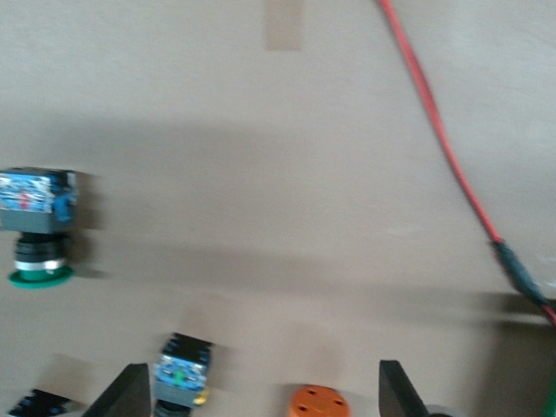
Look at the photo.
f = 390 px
- Does pointing the jaws straight at the green-capped button seen at (35, 230) require an upward or a downward shift in the gripper camera image?
(a) up (b) down
- a
- How far must I push the gripper forward so the fingertips line up with the green-capped button seen at (35, 230)?
(a) 9.2 cm (b) 19.3 cm
- a
- what's the side-to-side gap from the fingers to the green-capped button seen at (35, 230)
(a) 15.6 cm to the right (b) 15.6 cm to the left
- b
